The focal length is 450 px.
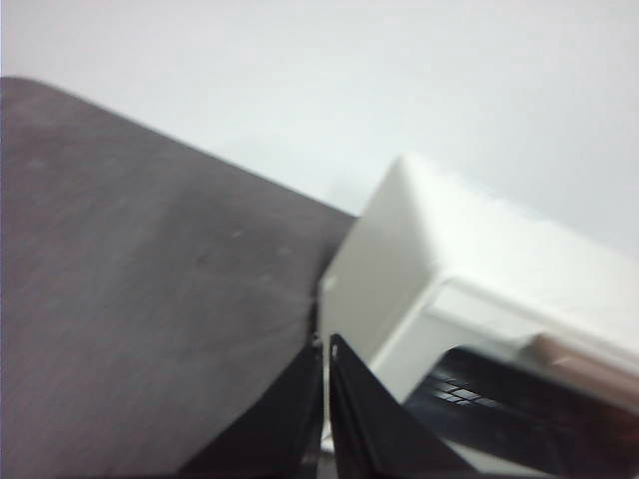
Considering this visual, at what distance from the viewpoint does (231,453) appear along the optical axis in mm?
70

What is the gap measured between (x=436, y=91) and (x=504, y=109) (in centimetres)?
10.8

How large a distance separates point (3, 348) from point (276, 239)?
339 mm

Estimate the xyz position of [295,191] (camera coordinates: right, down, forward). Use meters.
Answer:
(-0.053, -0.082, 0.758)

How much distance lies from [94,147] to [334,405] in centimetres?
59.8

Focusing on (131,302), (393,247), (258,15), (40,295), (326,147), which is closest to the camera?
(393,247)

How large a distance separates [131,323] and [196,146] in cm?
39.3

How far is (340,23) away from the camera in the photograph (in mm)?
615

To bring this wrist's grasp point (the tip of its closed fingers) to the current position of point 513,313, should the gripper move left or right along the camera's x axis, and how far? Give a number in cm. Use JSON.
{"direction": "right", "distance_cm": 11.5}

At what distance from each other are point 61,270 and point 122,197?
15.1 cm

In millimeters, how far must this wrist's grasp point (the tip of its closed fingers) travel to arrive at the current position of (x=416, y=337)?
181

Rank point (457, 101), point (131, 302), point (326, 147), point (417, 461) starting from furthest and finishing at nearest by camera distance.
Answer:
point (326, 147) > point (457, 101) > point (131, 302) > point (417, 461)

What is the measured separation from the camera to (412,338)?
0.292 meters

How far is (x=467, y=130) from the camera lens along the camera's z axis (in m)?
0.698

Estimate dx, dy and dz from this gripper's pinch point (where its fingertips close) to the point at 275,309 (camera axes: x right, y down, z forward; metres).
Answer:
(-0.057, 0.046, 0.367)

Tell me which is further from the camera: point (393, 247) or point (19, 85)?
point (19, 85)

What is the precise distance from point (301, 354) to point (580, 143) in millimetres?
749

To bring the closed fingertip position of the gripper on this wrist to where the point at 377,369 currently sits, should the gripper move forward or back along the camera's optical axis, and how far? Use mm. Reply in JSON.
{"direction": "forward", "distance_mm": 181}

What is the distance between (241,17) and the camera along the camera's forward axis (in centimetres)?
61.2

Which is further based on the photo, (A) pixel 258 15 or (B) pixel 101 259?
(A) pixel 258 15

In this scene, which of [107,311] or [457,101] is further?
[457,101]

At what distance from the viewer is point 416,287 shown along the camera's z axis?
0.283 metres

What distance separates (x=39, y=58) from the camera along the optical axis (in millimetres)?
638

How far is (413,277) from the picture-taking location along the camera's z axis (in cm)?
29.3

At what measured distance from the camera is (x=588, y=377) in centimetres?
27.2

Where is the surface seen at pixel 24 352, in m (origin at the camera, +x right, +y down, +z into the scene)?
(-0.216, 0.081, 0.325)

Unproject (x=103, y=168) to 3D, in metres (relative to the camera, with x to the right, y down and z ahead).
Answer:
(-0.276, -0.089, 0.562)
